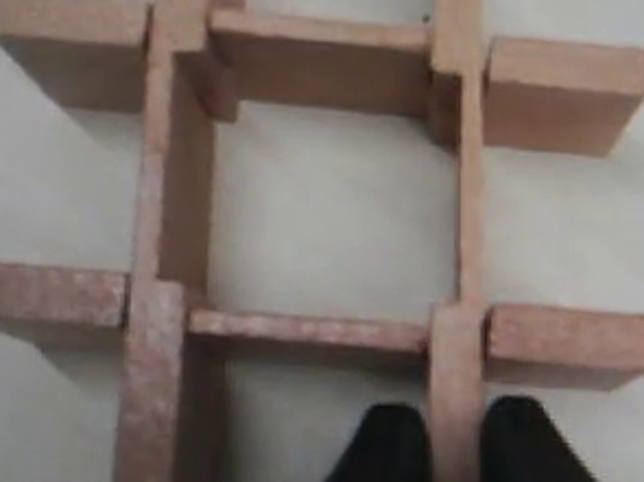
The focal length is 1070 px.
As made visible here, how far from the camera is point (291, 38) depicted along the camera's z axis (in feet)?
0.403

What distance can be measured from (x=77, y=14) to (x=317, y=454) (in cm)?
5.9

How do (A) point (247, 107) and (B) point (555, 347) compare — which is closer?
(B) point (555, 347)

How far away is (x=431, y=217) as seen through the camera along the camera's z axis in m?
0.140

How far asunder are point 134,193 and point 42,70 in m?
0.020

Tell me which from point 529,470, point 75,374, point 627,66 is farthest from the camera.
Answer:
point 75,374

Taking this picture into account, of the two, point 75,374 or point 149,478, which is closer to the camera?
point 149,478

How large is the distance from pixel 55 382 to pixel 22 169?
0.029m

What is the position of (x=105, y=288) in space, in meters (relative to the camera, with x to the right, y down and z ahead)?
(-0.022, 0.005, 0.115)

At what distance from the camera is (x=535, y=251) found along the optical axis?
138mm

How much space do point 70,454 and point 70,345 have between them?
0.045ft

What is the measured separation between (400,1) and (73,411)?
6.9 centimetres

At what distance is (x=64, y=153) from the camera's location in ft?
0.477

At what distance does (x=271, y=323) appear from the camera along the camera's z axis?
0.115 m

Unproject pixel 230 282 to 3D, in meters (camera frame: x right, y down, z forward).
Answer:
(-0.012, 0.005, 0.140)

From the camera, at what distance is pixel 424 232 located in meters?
0.140

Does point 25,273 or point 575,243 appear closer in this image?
point 25,273

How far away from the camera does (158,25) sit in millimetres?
121

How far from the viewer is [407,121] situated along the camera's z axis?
14.3cm

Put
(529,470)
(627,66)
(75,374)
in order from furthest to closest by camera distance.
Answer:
(75,374)
(627,66)
(529,470)

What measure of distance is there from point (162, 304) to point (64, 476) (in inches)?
1.37

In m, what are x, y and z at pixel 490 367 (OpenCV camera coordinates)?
(0.019, 0.014, 0.120)

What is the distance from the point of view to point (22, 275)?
11.6 cm
